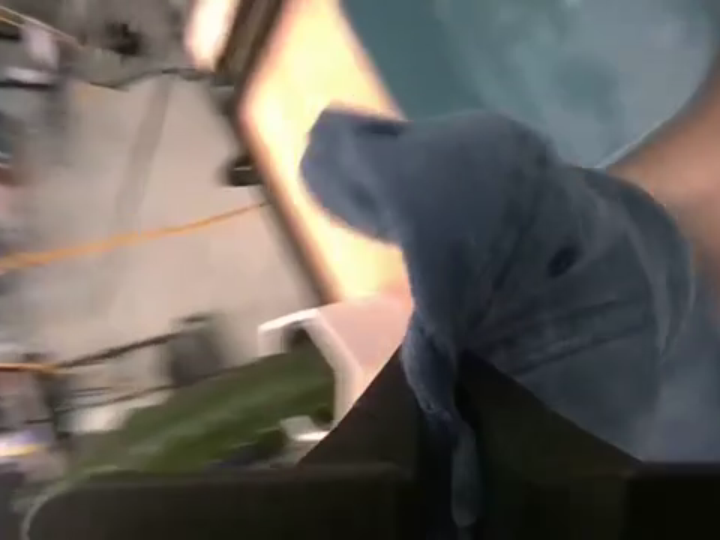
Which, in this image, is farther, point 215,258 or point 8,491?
point 215,258

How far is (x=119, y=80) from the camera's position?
2.565 meters

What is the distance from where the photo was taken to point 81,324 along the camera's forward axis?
503.3 centimetres

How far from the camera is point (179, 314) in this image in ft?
11.249

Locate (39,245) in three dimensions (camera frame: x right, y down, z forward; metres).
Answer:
(-3.518, -0.270, 5.469)

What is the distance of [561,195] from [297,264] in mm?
607

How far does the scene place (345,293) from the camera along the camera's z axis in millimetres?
648

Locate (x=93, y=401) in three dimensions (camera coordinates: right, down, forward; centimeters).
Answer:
(-195.7, 96.8, 363.4)

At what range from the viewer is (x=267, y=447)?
448 millimetres

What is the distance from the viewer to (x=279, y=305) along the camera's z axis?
96.54 inches

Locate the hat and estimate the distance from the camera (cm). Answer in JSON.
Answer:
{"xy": [528, 285], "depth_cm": 10.4}

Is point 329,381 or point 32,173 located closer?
point 329,381

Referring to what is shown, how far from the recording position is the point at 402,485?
0.129 ft

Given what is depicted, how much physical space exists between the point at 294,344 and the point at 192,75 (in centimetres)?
261.2

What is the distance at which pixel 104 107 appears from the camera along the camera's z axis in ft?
12.324

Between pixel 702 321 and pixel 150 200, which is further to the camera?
pixel 150 200

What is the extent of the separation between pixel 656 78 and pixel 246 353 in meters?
2.687

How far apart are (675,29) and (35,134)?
5.667 m
